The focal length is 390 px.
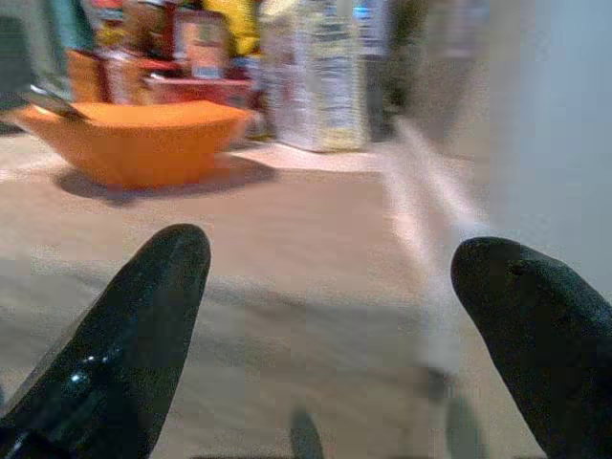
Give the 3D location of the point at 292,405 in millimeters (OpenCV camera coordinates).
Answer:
(-7, 87, 185)

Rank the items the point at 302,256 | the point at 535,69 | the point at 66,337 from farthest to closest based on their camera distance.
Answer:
the point at 302,256 → the point at 535,69 → the point at 66,337

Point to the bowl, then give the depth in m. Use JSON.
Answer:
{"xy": [138, 139], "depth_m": 0.247}

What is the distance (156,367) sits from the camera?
0.224ft

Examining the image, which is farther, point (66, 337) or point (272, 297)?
point (272, 297)

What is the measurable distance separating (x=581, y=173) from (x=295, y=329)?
121 mm

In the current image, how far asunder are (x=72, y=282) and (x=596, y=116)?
8.72 inches

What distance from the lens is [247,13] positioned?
551 millimetres

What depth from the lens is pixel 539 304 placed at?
6.9cm

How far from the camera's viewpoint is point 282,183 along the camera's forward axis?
1.099ft

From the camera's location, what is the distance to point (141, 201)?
0.914 feet

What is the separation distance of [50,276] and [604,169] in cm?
23.3

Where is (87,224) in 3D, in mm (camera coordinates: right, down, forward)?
(-135, -1, 237)

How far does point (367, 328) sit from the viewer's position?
0.161 meters

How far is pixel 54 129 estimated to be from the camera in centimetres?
23.6

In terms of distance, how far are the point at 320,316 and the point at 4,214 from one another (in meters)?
0.227

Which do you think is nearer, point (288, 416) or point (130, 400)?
point (130, 400)

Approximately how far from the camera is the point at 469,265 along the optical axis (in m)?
0.092
